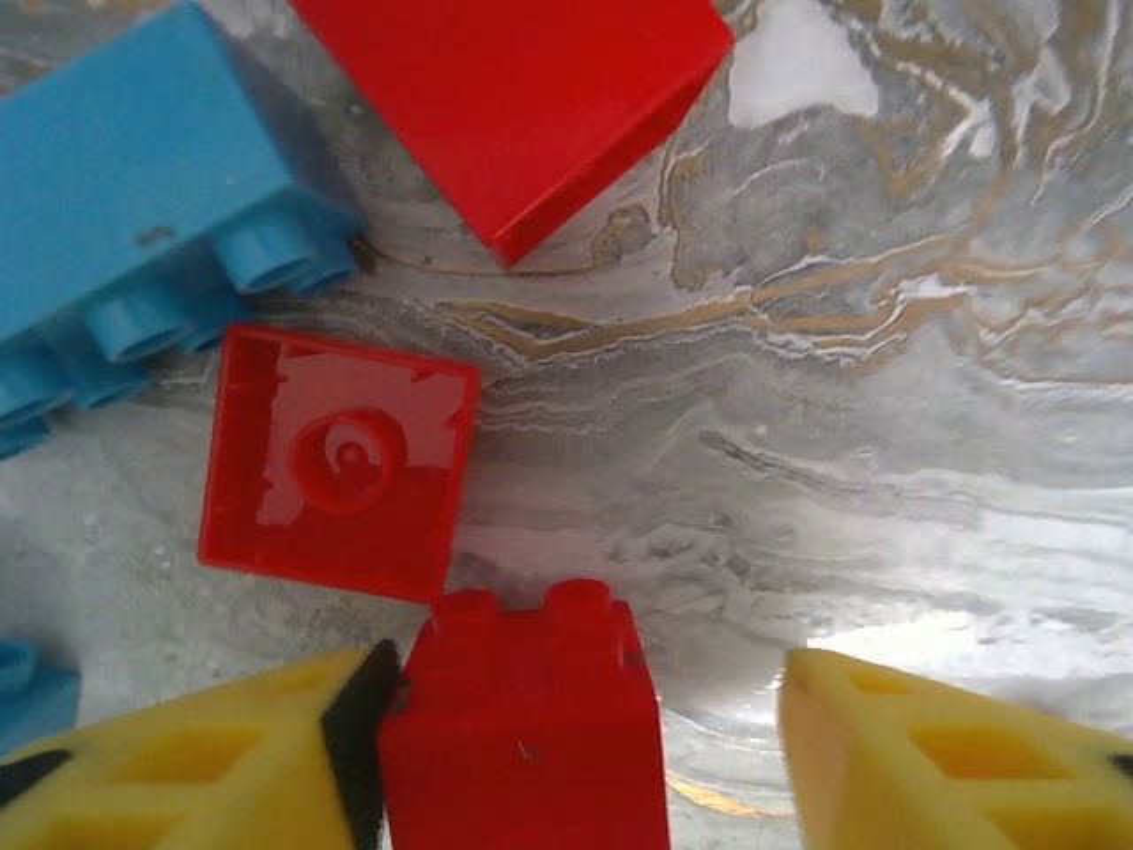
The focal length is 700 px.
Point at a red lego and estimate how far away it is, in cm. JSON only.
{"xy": [523, 735], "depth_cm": 7.5}
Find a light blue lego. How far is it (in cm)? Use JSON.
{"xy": [142, 195], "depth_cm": 6.6}
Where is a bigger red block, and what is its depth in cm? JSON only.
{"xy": [514, 89], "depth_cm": 6.6}
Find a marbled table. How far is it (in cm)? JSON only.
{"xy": [921, 355], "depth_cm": 10.4}
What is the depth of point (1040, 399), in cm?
10.5
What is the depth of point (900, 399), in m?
0.104
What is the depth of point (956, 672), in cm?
11.1
